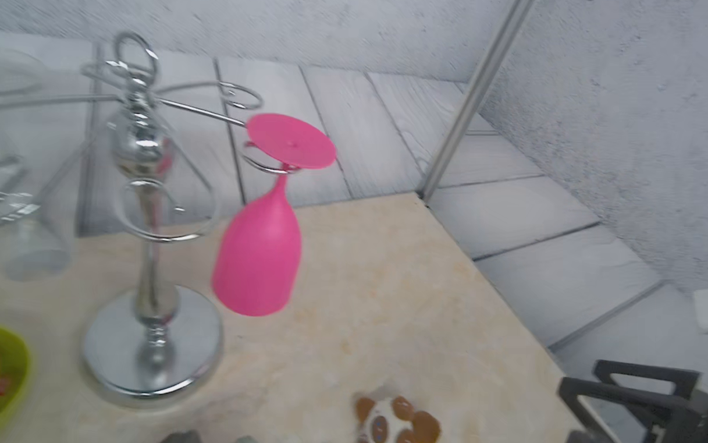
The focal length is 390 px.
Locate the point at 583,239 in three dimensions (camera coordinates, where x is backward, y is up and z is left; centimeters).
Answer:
(-63.8, -2.8, -38.5)

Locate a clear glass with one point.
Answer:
[28, 245]

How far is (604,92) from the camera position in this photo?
609mm

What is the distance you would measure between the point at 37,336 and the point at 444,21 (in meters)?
0.728

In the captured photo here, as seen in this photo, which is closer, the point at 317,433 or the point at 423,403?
the point at 317,433

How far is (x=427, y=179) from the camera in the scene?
33.26 inches

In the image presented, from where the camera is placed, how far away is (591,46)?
2.019ft

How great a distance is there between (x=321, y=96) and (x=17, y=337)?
0.499 metres

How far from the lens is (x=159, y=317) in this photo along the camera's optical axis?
42.6 centimetres

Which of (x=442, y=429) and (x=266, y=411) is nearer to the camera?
(x=266, y=411)

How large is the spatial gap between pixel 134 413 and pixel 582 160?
2.337 ft

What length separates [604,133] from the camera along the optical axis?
2.023ft

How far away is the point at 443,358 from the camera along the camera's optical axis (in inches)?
23.18

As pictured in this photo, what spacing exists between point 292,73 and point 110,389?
468mm

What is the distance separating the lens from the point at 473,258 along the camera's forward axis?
0.787 metres

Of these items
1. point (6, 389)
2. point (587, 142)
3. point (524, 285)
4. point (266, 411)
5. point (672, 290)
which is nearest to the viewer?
point (6, 389)

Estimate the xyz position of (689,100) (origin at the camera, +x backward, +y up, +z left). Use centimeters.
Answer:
(-52.8, 15.9, -47.2)

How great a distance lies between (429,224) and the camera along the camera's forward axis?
80.6 centimetres
